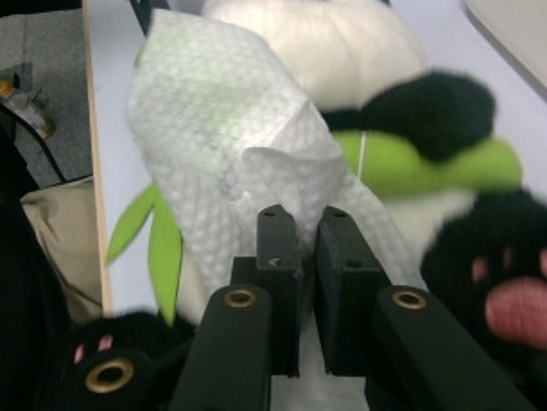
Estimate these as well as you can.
Query: how far behind the white wipe at [230, 126], depth-wise, is the surface at [22, 61]?
(A) 1191 mm (B) 2624 mm (C) 1768 mm
Result: (A) 1191 mm
Query: Find the depth of the surface at [280, 185].
(A) 54 mm (B) 112 mm
Result: (B) 112 mm
Query: How much farther from the viewer is the surface at [508, 15] than the surface at [309, 139]?
(A) 34 mm (B) 69 mm (C) 141 mm (D) 289 mm
Result: (C) 141 mm
Query: Looking at this photo, what's the depth of the surface at [363, 67]?
(A) 155 mm (B) 320 mm
Result: (A) 155 mm
Query: Tell me how far into the scene the surface at [522, 42] sits, measured from the camera.
(A) 71 mm (B) 135 mm (C) 258 mm
Result: (C) 258 mm
